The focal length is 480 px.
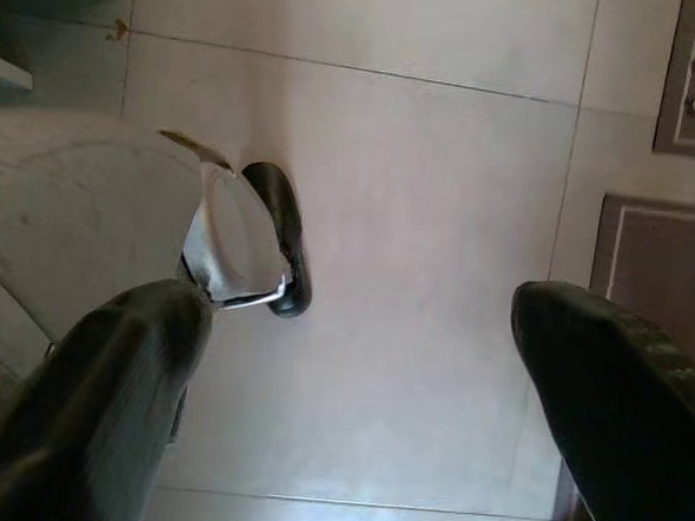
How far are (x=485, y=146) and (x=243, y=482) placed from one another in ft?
1.886

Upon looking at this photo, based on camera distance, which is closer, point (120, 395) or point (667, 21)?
point (120, 395)

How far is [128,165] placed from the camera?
0.144 metres

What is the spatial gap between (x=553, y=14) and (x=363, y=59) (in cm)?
24.6

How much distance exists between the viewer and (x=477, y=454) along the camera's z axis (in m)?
0.697

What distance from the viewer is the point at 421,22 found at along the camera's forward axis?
0.593 metres

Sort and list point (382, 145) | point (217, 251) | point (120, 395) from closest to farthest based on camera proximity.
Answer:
1. point (120, 395)
2. point (217, 251)
3. point (382, 145)

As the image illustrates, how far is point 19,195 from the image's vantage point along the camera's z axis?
10.4 centimetres

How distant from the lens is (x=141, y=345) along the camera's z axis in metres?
0.069

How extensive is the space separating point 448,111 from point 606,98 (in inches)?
8.55

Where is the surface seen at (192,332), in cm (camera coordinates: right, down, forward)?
(-3.0, 1.4, 9.3)

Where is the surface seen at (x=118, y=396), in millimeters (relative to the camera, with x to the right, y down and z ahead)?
(-30, 18, 62)

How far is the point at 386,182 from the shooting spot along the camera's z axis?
0.624m

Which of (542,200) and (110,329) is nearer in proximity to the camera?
(110,329)

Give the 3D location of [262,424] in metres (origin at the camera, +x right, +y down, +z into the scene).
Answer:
(-0.120, 0.231, 0.668)

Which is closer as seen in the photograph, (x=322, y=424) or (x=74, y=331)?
(x=74, y=331)

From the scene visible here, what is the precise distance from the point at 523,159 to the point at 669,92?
0.215 m

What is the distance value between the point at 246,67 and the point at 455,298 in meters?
0.402

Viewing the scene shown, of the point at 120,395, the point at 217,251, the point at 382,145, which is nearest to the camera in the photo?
the point at 120,395

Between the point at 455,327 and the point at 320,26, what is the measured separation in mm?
427

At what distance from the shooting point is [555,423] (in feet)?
0.279

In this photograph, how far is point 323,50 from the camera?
0.590 metres

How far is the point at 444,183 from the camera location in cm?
62.9
